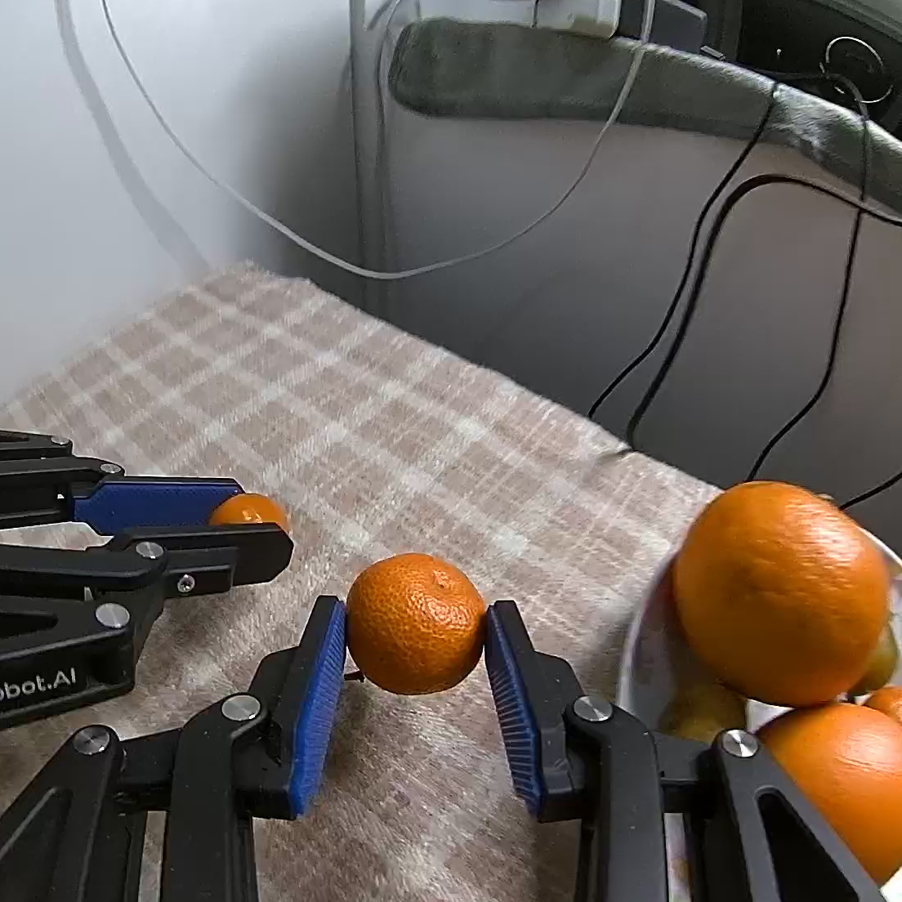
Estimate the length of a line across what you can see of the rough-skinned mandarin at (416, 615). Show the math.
True span ≈ 3.6 cm
Endpoints: (416, 552), (416, 695)
Span in pixels = 695 - 552 = 143 px
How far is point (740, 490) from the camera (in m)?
0.119
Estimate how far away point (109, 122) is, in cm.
21.6
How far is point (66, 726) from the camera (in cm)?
13.5
